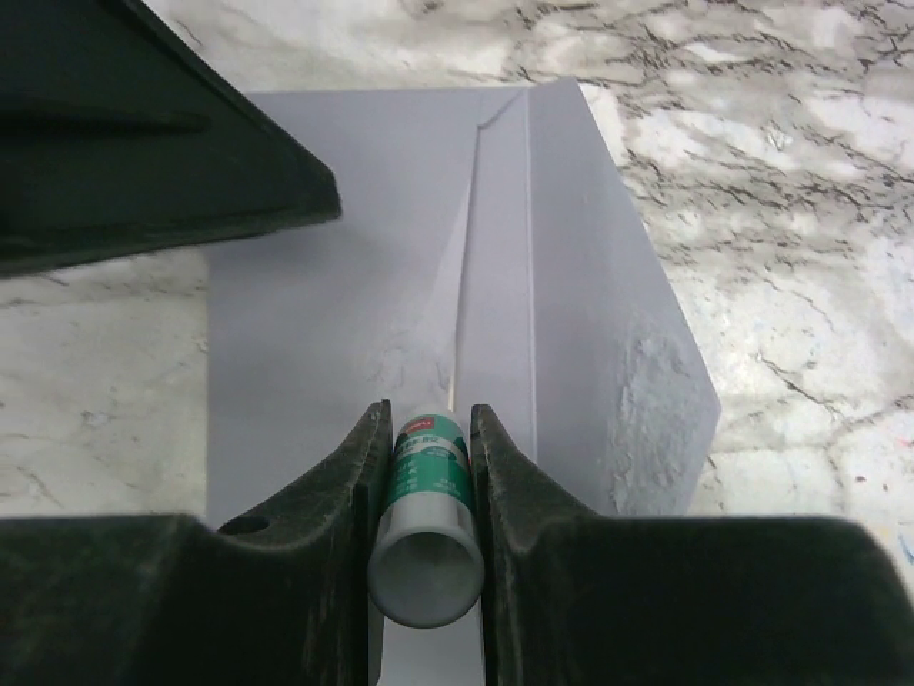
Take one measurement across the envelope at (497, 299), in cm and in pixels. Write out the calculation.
Real size ≈ 16.0 cm
Opposite edges: (209, 305), (673, 296)
Size in the image = √((673 − 209)² + (305 − 296)²) = 464 px
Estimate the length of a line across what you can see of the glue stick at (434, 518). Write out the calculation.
Real size ≈ 1.7 cm
Opposite edges: (382, 518), (473, 518)
Size in the image = 473 − 382 = 91 px
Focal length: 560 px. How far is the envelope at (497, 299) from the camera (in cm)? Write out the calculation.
Depth = focal length × real size ÷ size in the image = 560 × 16.0 ÷ 464 = 19.3 cm
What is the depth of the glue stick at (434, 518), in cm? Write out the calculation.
Depth = focal length × real size ÷ size in the image = 560 × 1.7 ÷ 91 = 10.5 cm
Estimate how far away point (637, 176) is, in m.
0.20
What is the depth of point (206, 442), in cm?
18.9
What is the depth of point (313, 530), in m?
0.07
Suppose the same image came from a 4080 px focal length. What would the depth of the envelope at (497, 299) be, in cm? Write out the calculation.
Depth = focal length × real size ÷ size in the image = 4080 × 16.0 ÷ 464 = 140.7 cm
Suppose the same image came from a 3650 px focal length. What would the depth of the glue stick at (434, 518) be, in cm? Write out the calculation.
Depth = focal length × real size ÷ size in the image = 3650 × 1.7 ÷ 91 = 68.2 cm
